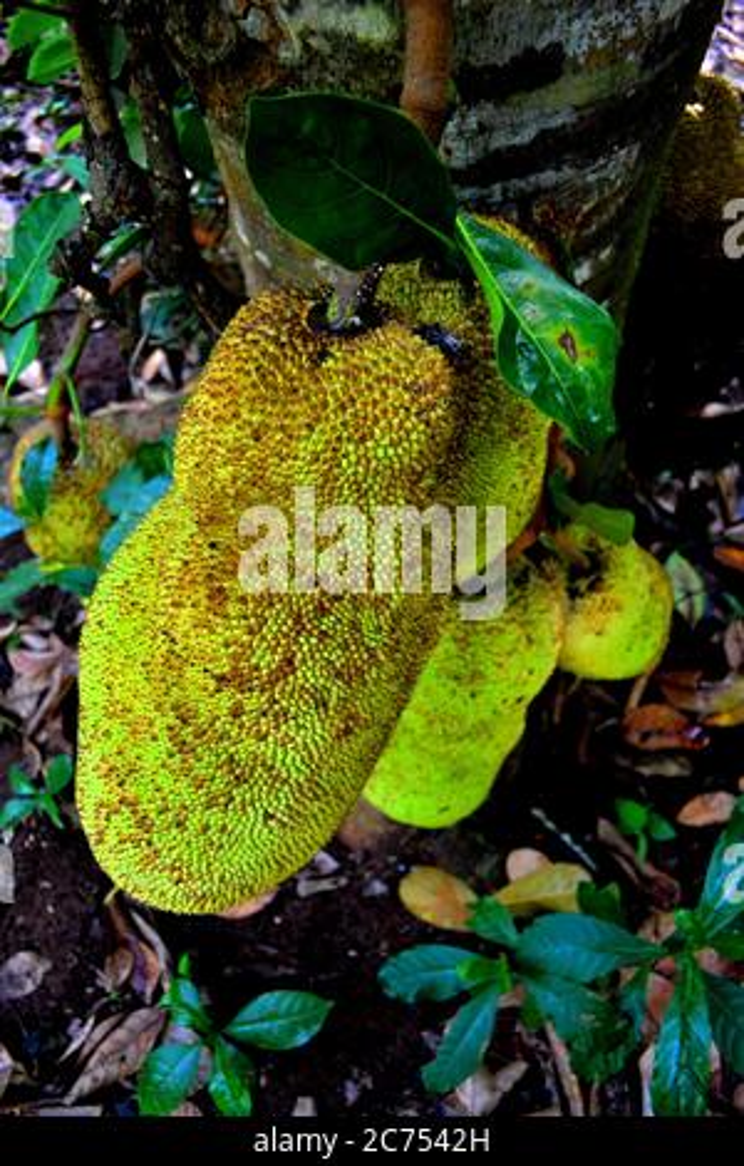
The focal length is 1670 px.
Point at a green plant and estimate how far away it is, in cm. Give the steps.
Position in the image: (221, 1045)
Edges: (137, 1085), (328, 1001)
Size in the image = sqrt((328 - 137)^2 + (1085 - 1001)^2) = 209 px
Actual size ≈ 18.0 cm
Distance from the camera = focal length * actual size / size in the image = 1670 * 18.0 / 209 = 143.8 cm
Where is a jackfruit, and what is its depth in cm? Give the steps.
Position in the image: (296, 663)
Edges: (137, 896), (425, 281)
Size in the image = sqrt((425 - 137)^2 + (896 - 281)^2) = 679 px
Actual size ≈ 43.4 cm
Distance from the camera = focal length * actual size / size in the image = 1670 * 43.4 / 679 = 106.7 cm
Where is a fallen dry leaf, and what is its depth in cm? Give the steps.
Position in the image: (120, 1053)
Edges: (68, 1102), (162, 1010)
Size in the image = sqrt((162 - 68)^2 + (1102 - 1010)^2) = 132 px
Actual size ≈ 12.1 cm
Distance from the camera = focal length * actual size / size in the image = 1670 * 12.1 / 132 = 153.1 cm
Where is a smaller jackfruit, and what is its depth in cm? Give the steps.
Position in the image: (469, 708)
Edges: (400, 819), (551, 576)
Size in the image = sqrt((551 - 400)^2 + (819 - 576)^2) = 286 px
Actual size ≈ 22.4 cm
Distance from the camera = focal length * actual size / size in the image = 1670 * 22.4 / 286 = 130.8 cm
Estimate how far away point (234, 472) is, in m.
1.025
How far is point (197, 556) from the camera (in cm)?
106.7
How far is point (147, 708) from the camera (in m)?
1.076
